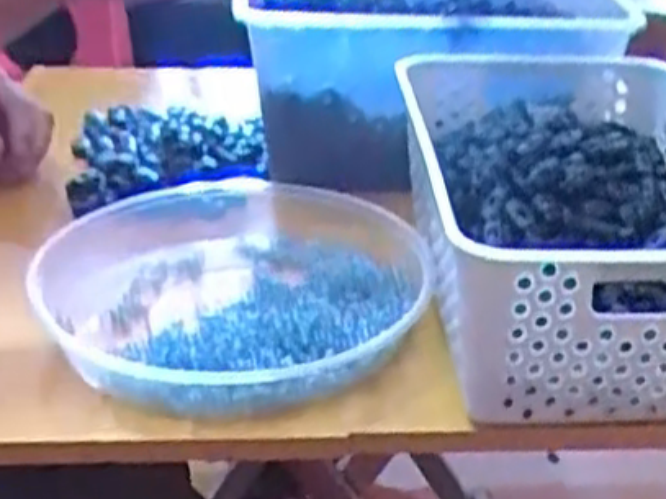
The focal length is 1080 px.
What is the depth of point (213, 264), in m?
0.638
